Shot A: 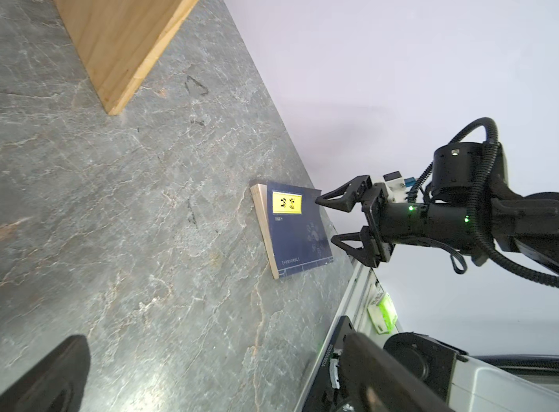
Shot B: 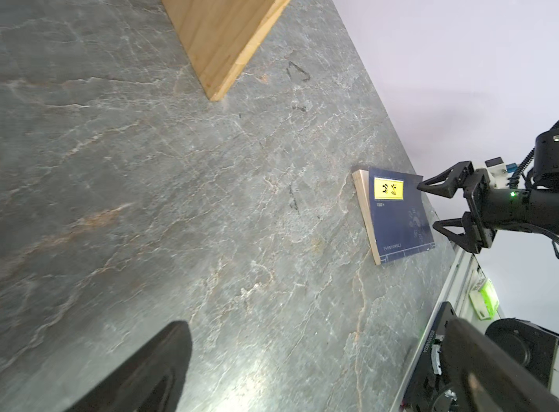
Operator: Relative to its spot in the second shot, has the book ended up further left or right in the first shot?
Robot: Left.
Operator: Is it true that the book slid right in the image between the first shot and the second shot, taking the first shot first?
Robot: Yes.
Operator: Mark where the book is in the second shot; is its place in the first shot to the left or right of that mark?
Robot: Left.
